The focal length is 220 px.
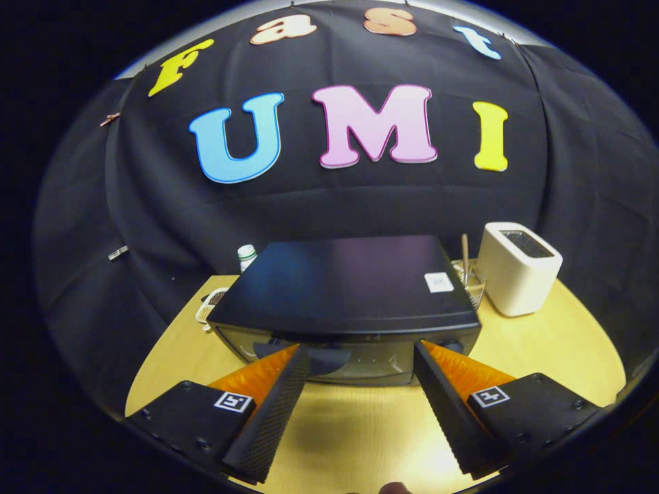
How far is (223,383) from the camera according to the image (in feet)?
0.28

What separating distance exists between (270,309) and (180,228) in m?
0.73

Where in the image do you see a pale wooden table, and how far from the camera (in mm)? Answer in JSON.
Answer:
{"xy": [534, 343], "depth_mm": 255}

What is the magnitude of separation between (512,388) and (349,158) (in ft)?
2.42

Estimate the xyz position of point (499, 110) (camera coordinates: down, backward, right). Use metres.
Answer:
(-0.632, -0.518, 0.622)

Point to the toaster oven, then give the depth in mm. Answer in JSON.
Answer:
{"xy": [345, 291], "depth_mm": 268}

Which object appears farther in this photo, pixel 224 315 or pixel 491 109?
pixel 491 109

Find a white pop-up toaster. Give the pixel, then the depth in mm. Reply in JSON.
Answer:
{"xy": [520, 267], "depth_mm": 307}

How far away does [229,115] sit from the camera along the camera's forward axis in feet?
1.95

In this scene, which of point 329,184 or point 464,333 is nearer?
point 464,333

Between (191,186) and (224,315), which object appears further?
(191,186)

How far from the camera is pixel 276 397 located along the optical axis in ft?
0.26

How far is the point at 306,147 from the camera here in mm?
662

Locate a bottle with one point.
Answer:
(247,256)

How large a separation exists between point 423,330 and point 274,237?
69.5 centimetres

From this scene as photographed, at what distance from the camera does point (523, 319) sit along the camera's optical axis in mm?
321

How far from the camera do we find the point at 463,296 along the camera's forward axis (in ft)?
0.71

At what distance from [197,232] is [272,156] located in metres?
0.43

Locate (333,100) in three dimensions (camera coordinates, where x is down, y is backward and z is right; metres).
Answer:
(-0.542, -0.579, -0.007)

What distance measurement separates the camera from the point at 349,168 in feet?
2.26

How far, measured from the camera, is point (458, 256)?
780 mm
